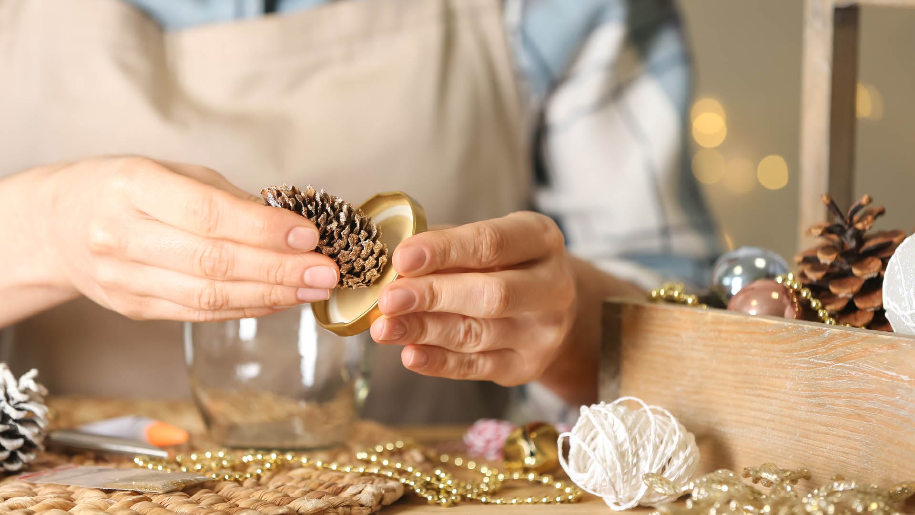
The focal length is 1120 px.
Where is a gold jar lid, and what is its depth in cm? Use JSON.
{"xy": [366, 300], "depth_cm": 45.9}
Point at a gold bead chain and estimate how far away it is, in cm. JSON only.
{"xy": [379, 466], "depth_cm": 50.5}
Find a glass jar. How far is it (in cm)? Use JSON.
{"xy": [277, 380], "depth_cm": 51.7}
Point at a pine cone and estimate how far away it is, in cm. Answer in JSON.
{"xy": [850, 265], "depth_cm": 47.9}
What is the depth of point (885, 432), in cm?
42.1
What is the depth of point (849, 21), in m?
0.580
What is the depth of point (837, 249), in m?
0.485
